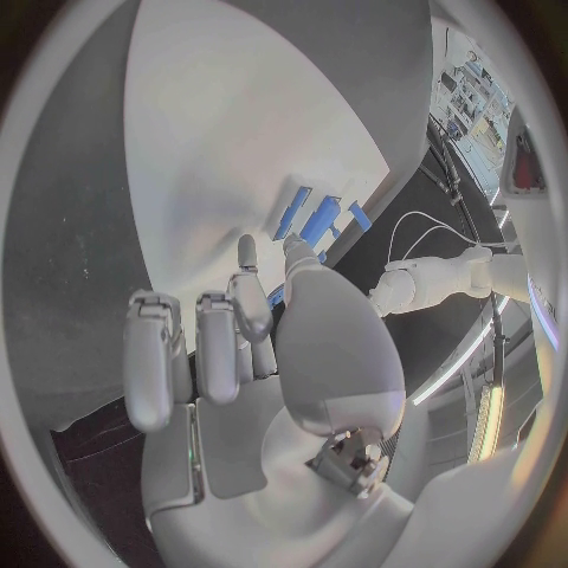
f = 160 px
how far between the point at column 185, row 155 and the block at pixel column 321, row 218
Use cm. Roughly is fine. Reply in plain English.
It's about 13 cm.
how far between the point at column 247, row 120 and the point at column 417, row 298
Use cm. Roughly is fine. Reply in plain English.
It's about 47 cm.
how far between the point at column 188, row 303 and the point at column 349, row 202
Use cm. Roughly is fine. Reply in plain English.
It's about 27 cm.
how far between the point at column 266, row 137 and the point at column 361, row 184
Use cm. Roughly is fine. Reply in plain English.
It's about 20 cm.
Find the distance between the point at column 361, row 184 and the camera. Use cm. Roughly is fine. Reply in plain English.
It's about 22 cm away.
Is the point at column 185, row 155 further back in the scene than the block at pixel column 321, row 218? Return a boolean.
false
